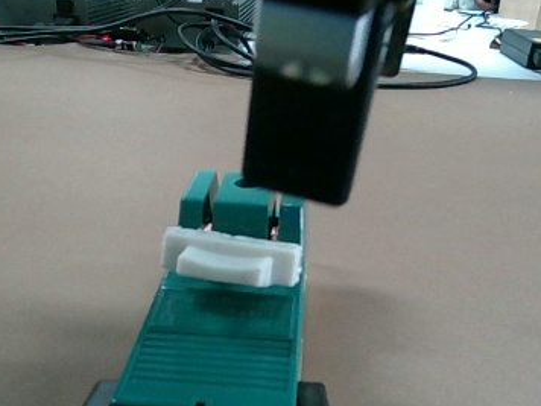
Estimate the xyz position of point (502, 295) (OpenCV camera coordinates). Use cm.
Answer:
(9.1, 3.6, 23.2)

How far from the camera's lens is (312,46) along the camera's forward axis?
113 millimetres

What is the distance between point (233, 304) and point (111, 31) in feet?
1.817

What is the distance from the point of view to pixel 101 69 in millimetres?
559

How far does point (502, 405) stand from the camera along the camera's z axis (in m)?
0.177

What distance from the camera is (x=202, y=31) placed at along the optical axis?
0.619 meters

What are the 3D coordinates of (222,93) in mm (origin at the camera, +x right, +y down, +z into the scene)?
(-40, -91, 495)

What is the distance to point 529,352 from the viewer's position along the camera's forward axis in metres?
0.200

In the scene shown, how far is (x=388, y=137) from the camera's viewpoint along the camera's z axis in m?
0.408

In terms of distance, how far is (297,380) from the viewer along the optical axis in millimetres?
139

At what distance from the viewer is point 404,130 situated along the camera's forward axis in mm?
424

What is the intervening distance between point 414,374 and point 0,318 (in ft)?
0.467

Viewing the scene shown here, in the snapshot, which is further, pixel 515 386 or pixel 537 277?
pixel 537 277

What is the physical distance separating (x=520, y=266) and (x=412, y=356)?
0.285 ft

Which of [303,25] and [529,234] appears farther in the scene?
[529,234]

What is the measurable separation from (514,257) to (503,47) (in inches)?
22.63

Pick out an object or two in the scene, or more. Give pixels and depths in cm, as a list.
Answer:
- ribbed green plastic load switch [218, 358]: 14.4 cm

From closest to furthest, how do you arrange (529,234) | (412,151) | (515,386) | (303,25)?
1. (303,25)
2. (515,386)
3. (529,234)
4. (412,151)
